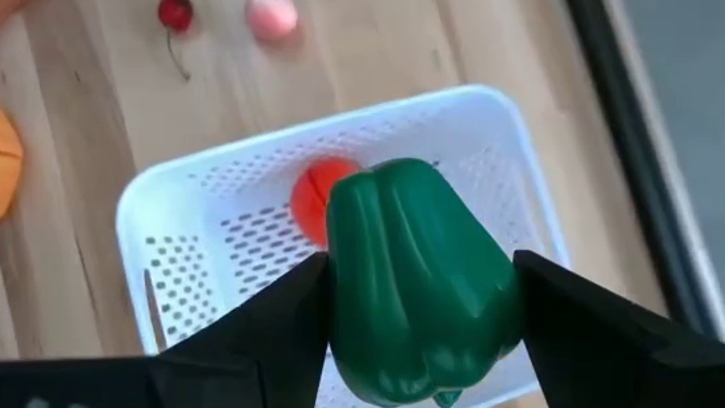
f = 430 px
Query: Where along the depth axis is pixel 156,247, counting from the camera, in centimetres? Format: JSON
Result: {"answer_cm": 21.6}
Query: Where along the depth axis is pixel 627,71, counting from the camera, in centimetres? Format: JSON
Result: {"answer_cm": 30.0}
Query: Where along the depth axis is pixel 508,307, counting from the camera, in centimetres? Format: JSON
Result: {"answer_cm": 8.9}
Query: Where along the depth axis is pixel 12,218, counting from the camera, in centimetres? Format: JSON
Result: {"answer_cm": 27.4}
